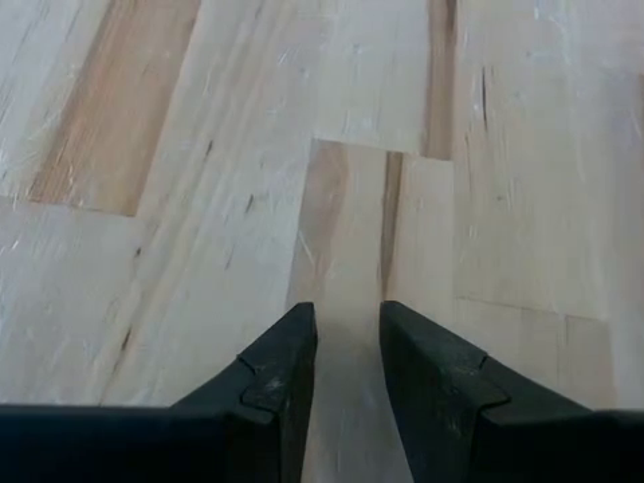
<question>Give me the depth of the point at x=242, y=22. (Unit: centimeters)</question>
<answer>Close to 14.3 centimeters.</answer>
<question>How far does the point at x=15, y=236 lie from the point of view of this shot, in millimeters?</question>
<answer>Roughly 110 millimeters from the viewpoint.</answer>
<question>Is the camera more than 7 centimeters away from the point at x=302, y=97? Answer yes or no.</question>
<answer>yes</answer>
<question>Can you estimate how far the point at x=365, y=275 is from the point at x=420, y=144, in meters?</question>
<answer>I'd say 0.046 meters.</answer>
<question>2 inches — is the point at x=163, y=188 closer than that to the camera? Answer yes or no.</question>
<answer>no</answer>
